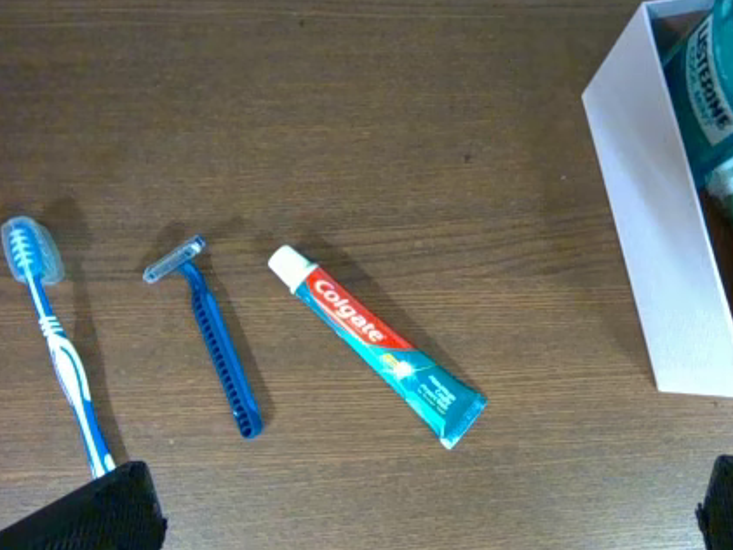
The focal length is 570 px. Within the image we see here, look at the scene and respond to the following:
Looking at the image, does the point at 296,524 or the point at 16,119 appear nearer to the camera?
the point at 296,524

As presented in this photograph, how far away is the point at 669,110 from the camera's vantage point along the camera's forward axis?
243 millimetres

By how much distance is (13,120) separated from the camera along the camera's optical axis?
36.7 centimetres

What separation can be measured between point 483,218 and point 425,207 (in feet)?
0.115

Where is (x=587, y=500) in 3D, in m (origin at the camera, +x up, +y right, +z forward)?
(-0.128, 0.126, 0.304)

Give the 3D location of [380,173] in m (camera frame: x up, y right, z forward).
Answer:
(0.061, 0.010, 0.346)

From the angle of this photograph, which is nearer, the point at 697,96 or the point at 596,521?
the point at 697,96

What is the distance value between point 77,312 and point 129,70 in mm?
150

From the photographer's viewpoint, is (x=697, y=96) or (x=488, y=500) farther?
(x=488, y=500)

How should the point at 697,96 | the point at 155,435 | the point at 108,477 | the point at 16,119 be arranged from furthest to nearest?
the point at 16,119 → the point at 155,435 → the point at 697,96 → the point at 108,477

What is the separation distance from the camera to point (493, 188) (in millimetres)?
339

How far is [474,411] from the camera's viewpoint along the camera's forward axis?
0.312m

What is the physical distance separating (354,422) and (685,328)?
18.4 centimetres

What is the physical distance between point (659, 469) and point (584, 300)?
106 millimetres

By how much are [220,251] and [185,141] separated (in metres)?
0.072

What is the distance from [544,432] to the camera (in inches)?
12.30

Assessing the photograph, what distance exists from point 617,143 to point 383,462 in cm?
22.2

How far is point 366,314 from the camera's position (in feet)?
1.031

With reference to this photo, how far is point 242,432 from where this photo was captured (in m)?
0.316

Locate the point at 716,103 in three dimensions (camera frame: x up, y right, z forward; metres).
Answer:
(0.079, 0.161, 0.243)

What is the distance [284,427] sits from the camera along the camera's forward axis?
1.063ft

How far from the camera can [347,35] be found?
1.190ft

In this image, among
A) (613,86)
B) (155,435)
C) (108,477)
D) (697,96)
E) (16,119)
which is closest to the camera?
(108,477)
